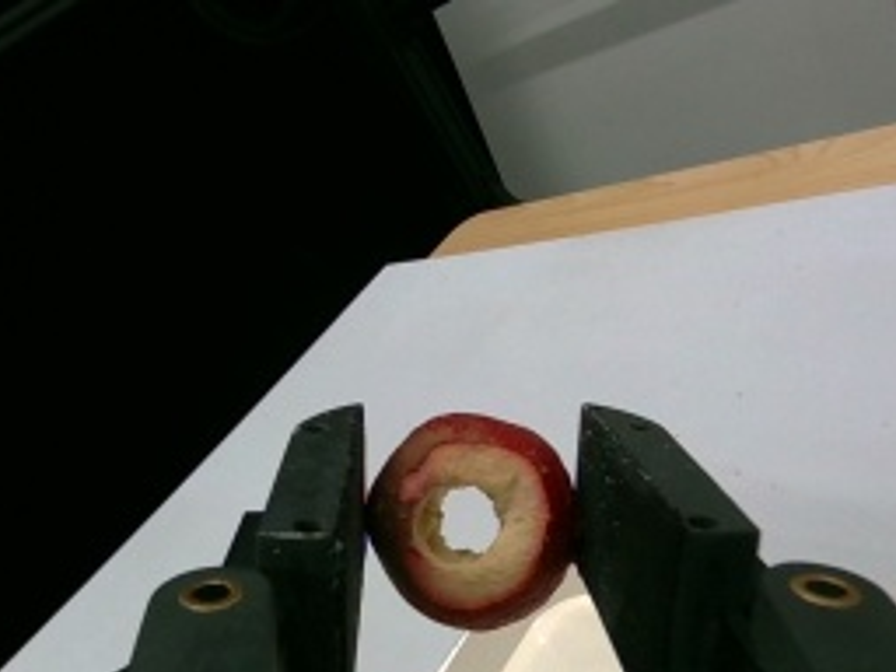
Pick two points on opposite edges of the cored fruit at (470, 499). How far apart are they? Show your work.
True size ≈ 2.4 cm
Edge pixels: (470, 414), (470, 628)
Apparent size = 628 − 414 = 214 px
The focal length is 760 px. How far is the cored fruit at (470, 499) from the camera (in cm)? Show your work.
Distance from the camera = focal length × true size ÷ apparent size = 760 × 2.4 ÷ 214 = 8.5 cm
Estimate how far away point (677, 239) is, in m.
0.401
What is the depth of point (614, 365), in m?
0.351
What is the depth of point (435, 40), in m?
1.364
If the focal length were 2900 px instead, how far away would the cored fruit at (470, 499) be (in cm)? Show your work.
Distance from the camera = focal length × true size ÷ apparent size = 2900 × 2.4 ÷ 214 = 32.5 cm
